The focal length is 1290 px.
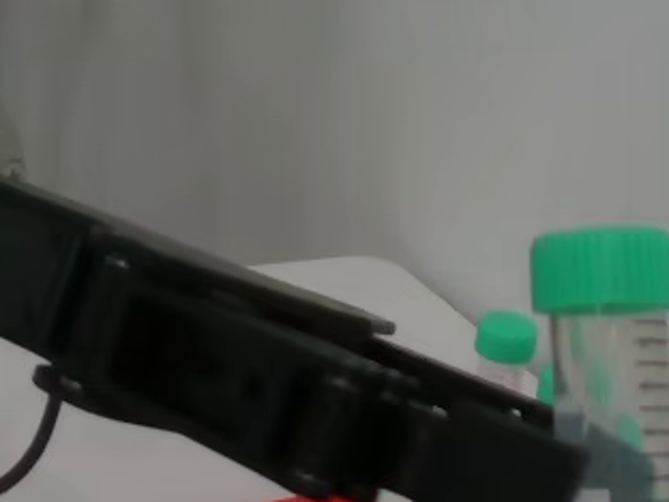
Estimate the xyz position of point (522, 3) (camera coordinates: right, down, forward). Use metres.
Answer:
(0.095, -0.125, 0.651)

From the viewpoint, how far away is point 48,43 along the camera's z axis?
51.91 inches

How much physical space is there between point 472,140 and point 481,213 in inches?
1.57

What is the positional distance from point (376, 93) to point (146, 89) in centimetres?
37.2

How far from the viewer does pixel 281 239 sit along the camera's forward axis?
2.989 feet

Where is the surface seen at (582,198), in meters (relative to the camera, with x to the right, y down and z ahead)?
(0.120, -0.026, 0.630)

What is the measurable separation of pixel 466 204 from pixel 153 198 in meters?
0.460

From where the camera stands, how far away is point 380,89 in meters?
0.776

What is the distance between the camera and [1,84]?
1.486 metres

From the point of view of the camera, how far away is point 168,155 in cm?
107.3

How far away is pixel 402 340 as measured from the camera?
69.2cm

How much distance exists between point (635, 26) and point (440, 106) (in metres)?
0.162

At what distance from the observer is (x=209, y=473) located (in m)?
0.555

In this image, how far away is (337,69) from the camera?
0.817 m

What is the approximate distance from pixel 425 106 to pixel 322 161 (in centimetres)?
13.0

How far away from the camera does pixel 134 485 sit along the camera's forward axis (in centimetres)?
54.0

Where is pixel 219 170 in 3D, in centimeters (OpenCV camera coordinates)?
(-8.8, -6.1, 98.8)

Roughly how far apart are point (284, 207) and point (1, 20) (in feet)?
2.284
